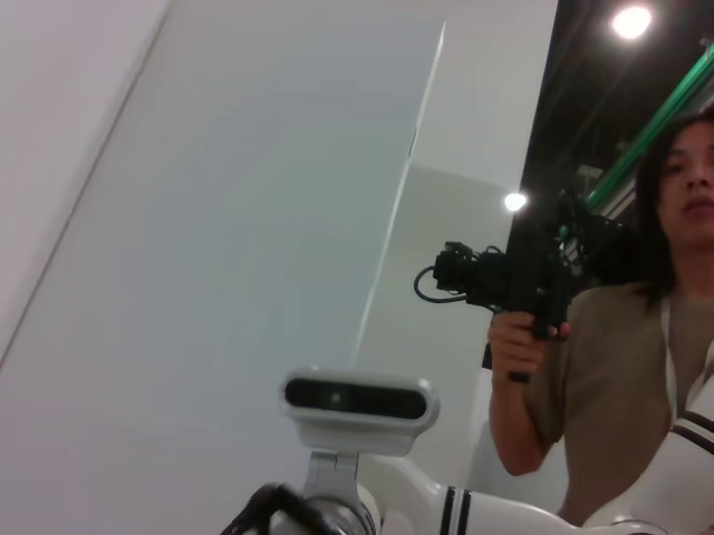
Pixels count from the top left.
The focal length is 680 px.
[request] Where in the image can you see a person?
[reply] (x=625, y=336)
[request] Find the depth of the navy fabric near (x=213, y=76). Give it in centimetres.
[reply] Can't see any navy fabric.
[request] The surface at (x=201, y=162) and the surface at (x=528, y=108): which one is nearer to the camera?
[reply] The surface at (x=201, y=162).
